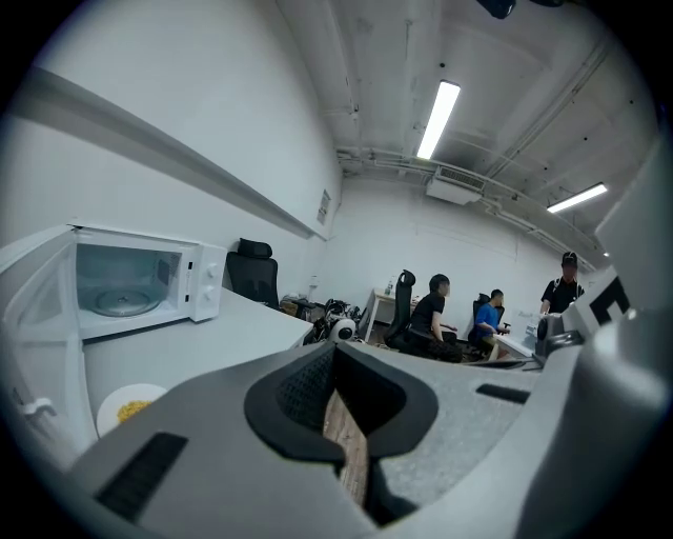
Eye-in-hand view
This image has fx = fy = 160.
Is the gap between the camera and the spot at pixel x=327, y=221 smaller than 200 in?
yes
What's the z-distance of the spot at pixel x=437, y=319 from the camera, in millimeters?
About 1352 mm from the camera.
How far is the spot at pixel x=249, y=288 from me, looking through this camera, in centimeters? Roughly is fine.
Close to 124 cm.
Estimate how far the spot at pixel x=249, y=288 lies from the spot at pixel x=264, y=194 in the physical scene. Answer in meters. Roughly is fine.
0.84 m
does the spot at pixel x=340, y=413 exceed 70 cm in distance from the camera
yes
